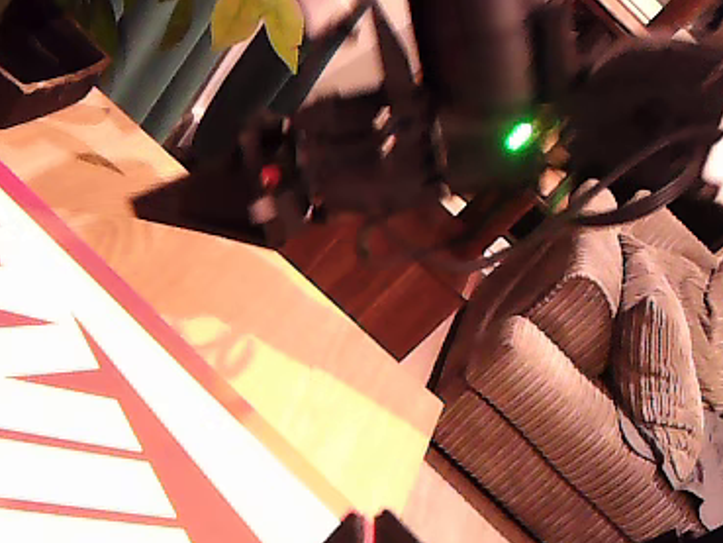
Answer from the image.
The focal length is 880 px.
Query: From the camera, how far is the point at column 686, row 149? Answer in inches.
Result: Depth: 15 in.
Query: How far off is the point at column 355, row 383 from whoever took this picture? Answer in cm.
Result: Somewhere near 69 cm.
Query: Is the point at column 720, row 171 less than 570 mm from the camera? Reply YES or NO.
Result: YES.
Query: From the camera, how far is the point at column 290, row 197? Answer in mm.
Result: The point at column 290, row 197 sits about 418 mm away.
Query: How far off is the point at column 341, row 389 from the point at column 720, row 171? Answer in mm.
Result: Roughly 360 mm in a straight line.
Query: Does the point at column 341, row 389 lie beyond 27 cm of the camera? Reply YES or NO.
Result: YES.
